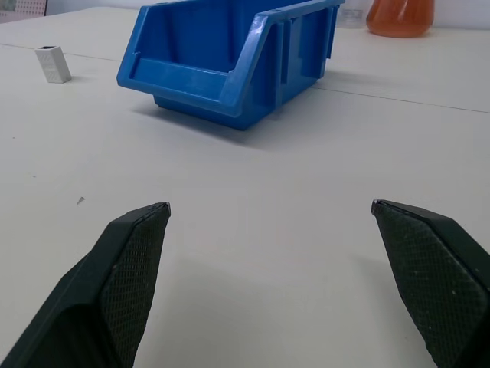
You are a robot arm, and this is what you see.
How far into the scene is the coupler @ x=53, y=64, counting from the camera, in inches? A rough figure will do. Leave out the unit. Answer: 12
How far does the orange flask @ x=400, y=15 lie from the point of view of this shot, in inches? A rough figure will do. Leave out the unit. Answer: 18
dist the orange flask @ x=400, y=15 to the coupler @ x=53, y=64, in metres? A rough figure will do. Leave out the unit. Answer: 0.49
